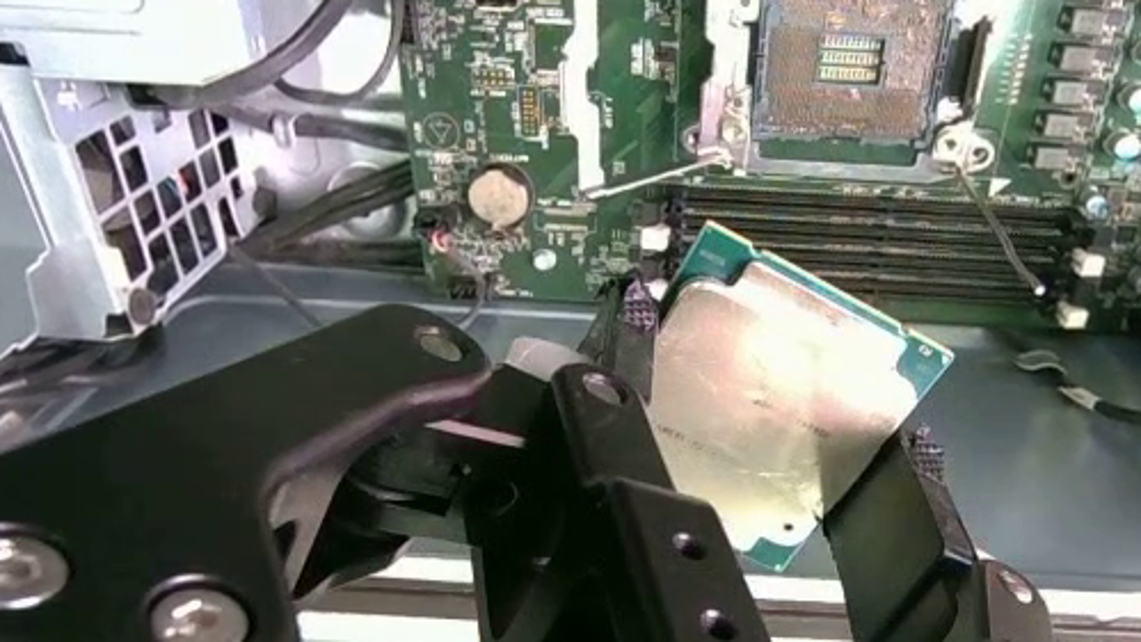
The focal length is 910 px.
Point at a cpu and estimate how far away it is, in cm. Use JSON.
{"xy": [803, 389], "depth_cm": 14.9}
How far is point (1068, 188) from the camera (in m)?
0.305
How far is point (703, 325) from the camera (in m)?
0.146
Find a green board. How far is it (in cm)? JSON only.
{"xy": [1110, 129], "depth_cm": 29.3}
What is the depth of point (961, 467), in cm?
27.3
